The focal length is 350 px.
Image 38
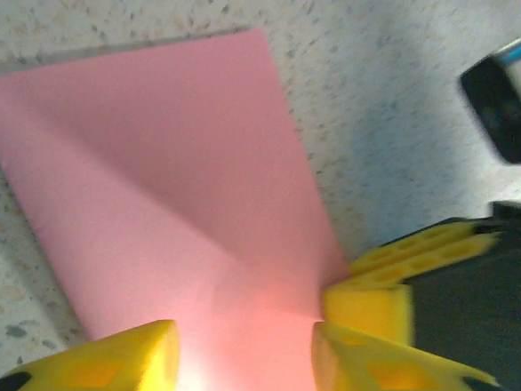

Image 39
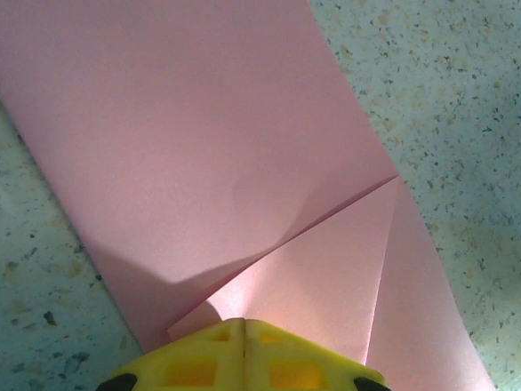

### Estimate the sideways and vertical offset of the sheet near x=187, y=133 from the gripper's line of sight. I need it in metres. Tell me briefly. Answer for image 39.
About 0.02 m left and 0.05 m up.

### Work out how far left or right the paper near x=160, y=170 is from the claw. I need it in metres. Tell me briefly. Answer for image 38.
0.03 m left or so.

